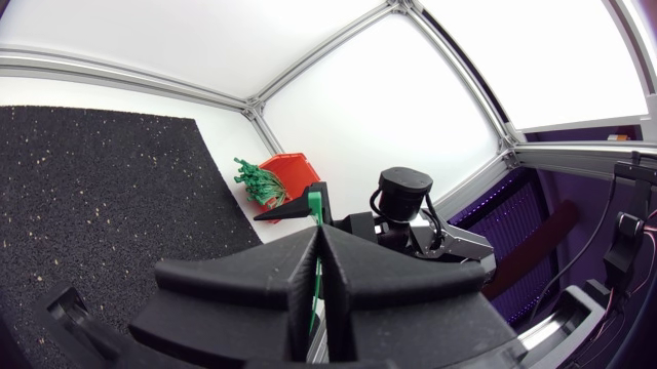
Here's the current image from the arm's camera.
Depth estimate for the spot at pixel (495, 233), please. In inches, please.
Approximately 83.4 inches
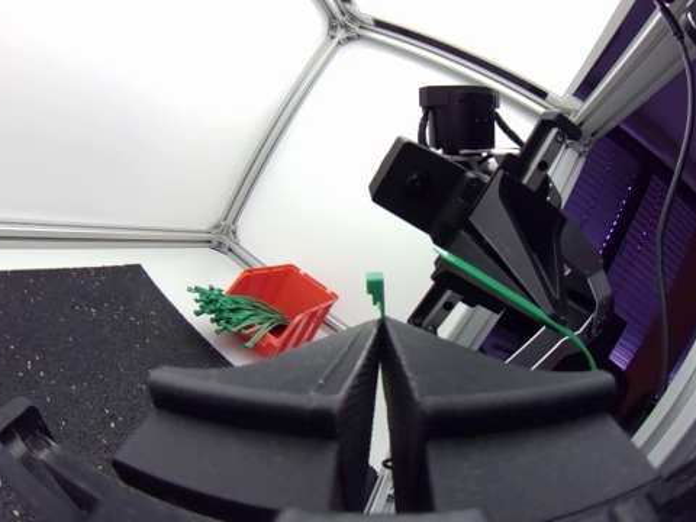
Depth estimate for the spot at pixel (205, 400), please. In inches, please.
Approximately 1.6 inches
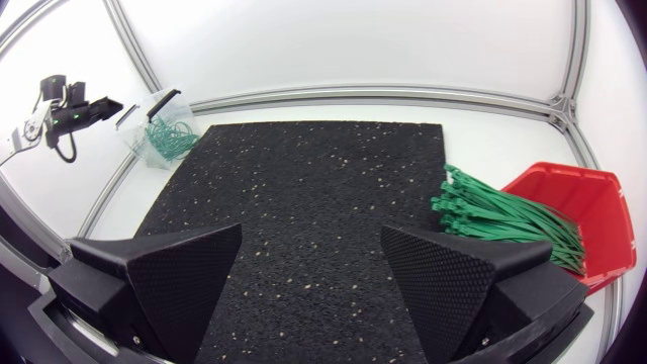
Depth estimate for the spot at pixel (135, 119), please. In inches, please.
Approximately 24.0 inches
